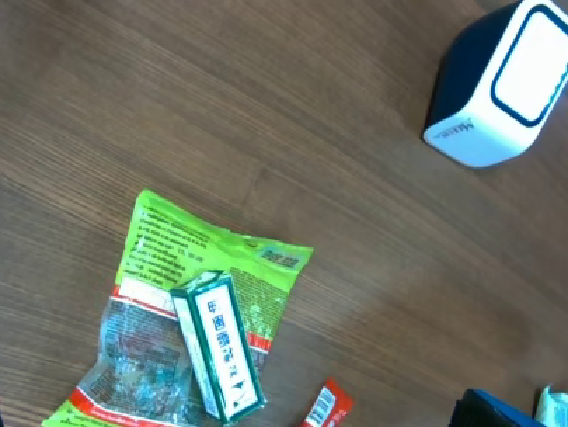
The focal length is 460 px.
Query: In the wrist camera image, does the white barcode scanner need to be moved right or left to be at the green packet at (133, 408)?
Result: left
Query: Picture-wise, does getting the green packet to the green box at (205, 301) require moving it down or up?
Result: up
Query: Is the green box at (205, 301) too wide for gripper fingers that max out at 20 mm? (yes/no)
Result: yes
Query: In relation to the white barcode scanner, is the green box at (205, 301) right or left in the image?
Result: left
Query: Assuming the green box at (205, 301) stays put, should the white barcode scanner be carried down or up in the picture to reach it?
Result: down
